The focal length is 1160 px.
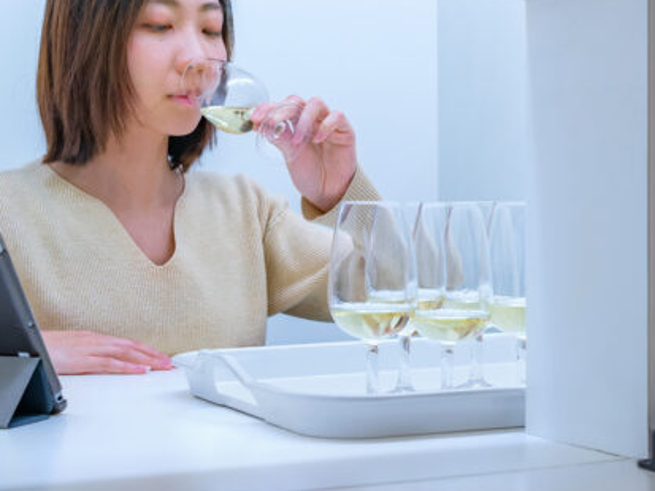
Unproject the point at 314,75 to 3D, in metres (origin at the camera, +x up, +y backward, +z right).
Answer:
(0.53, -3.59, -0.04)

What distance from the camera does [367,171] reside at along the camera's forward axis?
365cm

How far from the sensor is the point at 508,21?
336 centimetres

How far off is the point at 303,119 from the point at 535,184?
1.42 meters

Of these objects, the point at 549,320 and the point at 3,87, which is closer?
the point at 549,320

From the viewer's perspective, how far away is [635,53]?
3.59 ft

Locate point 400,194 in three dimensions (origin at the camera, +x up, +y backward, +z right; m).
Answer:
(0.16, -3.67, 0.23)

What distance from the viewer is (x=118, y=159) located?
3323 millimetres

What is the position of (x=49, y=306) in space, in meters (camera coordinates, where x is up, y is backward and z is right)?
(-0.16, -3.07, -0.72)

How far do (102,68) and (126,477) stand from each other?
2401 mm

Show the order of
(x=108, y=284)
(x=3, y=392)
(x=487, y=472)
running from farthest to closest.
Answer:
(x=108, y=284) > (x=3, y=392) > (x=487, y=472)

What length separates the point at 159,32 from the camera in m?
3.31

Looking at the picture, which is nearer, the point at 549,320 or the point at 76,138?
the point at 549,320

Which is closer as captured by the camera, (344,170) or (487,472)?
(487,472)

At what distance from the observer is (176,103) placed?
3.32m

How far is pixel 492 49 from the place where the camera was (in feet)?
11.5

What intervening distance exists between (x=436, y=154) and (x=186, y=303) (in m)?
1.03

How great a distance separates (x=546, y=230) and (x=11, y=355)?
61 cm

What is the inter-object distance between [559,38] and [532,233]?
21 cm

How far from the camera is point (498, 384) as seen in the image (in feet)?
4.28

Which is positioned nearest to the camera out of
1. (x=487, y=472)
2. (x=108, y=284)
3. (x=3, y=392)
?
(x=487, y=472)

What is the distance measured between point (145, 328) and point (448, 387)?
202 centimetres

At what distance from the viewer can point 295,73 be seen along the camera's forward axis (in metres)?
3.56
